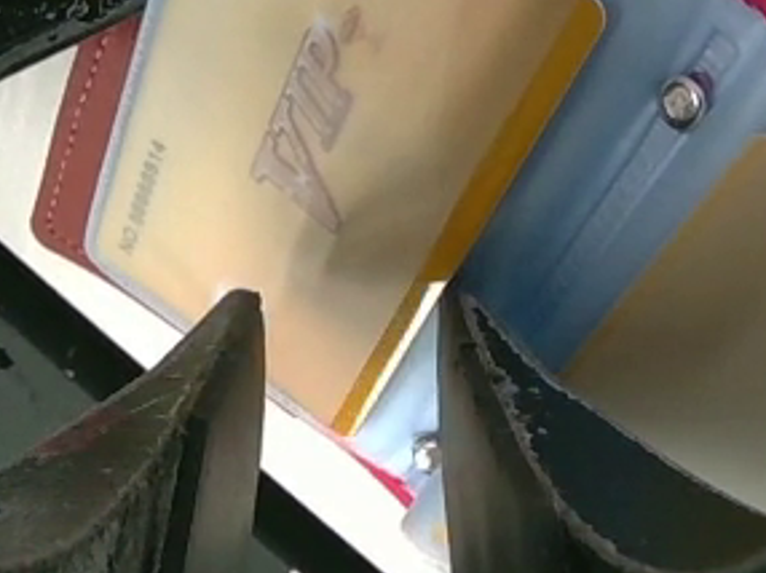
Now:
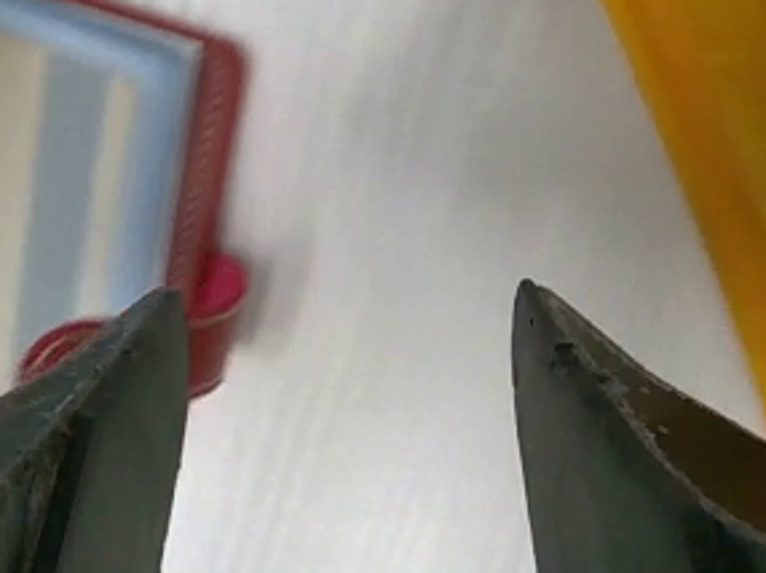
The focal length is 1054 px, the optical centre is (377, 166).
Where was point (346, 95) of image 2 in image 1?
out of view
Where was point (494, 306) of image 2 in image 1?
out of view
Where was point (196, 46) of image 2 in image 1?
out of view
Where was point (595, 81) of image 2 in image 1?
out of view
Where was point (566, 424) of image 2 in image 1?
on the gripper
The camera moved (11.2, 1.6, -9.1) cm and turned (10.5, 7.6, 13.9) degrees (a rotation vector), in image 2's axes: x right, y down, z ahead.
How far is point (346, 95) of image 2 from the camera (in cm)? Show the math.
Match in image 1: out of view, so can't triangulate
Estimated depth: about 18.5 cm
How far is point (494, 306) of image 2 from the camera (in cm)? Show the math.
Match in image 1: out of view, so can't triangulate
Estimated depth: about 18.9 cm
